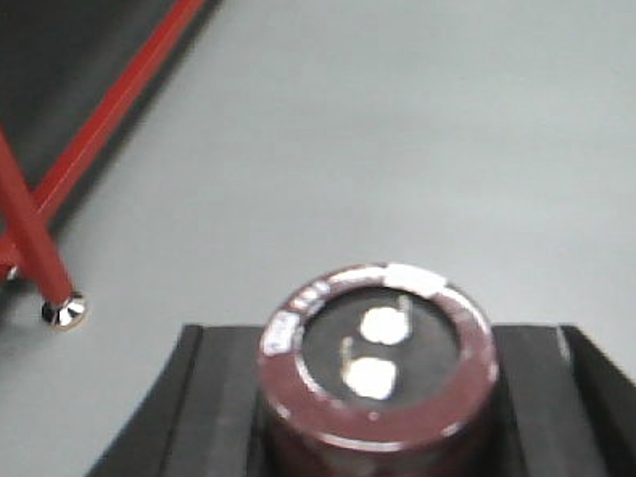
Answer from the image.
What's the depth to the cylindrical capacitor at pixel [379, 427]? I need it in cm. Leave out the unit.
10
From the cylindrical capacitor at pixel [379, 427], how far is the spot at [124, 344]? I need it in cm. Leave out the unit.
140
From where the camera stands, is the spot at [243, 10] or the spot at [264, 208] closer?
spot at [264, 208]
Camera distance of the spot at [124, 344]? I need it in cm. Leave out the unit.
145
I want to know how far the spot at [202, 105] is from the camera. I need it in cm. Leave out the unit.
193
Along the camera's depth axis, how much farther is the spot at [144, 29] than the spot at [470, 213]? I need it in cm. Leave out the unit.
53
